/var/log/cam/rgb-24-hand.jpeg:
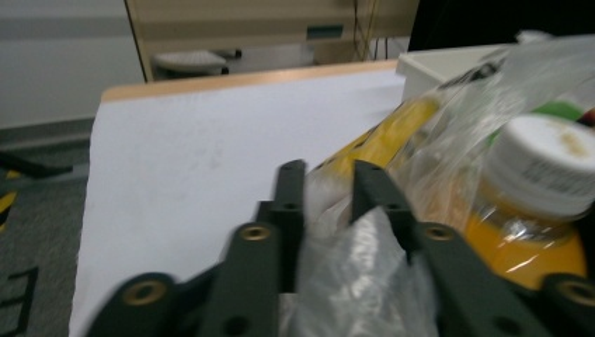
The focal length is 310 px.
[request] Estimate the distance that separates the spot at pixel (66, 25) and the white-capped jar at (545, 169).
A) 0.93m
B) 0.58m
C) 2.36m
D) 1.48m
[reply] D)
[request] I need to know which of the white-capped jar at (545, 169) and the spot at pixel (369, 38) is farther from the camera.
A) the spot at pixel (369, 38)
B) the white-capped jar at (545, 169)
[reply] A)
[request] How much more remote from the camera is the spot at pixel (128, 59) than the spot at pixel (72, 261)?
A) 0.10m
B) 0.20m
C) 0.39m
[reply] C)
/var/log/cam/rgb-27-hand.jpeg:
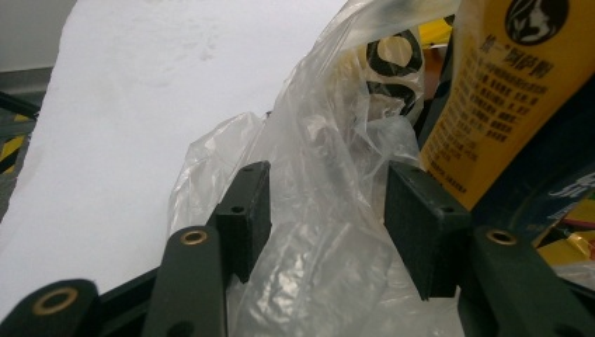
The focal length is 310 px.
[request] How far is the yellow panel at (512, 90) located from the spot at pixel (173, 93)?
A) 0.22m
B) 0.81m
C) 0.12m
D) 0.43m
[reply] A)
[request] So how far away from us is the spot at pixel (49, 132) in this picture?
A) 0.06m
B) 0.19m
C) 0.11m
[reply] B)
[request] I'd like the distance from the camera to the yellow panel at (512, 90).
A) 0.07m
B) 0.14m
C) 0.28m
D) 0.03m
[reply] A)
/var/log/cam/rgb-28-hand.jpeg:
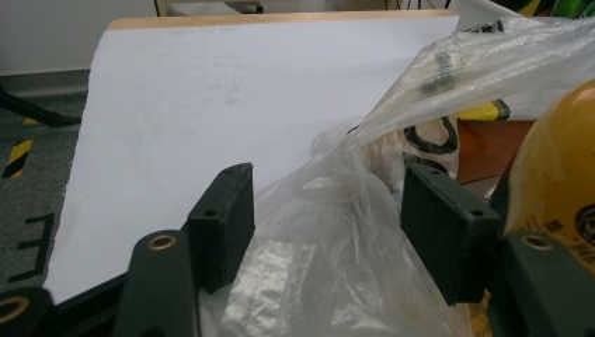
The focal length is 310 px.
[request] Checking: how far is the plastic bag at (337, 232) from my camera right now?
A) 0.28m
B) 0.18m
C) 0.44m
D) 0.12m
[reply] B)
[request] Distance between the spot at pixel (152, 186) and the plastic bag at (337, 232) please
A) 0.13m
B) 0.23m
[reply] A)
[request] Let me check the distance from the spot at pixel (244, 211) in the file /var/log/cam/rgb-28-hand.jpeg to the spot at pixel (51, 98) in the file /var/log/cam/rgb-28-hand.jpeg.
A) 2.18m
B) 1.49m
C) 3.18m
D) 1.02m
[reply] B)
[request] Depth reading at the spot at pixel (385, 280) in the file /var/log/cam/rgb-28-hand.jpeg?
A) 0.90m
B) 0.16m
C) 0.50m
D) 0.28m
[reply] B)
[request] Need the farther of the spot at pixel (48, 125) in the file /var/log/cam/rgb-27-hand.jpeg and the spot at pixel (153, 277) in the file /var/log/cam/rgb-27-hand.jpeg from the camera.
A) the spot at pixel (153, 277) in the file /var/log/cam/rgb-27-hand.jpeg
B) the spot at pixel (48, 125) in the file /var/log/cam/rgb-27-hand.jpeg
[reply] B)
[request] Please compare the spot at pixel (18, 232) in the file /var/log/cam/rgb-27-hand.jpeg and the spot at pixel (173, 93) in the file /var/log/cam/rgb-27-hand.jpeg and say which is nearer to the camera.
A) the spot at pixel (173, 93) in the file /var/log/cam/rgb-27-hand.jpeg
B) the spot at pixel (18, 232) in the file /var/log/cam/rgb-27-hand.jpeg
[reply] B)
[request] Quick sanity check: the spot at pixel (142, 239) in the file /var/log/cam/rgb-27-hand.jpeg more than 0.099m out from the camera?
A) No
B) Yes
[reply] B)
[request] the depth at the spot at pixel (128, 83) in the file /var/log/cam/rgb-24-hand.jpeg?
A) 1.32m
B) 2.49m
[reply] A)
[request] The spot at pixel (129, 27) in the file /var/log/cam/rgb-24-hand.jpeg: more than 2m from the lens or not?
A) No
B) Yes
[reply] A)
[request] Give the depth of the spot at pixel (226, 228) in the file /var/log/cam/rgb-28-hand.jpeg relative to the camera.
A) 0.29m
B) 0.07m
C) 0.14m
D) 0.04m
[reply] B)
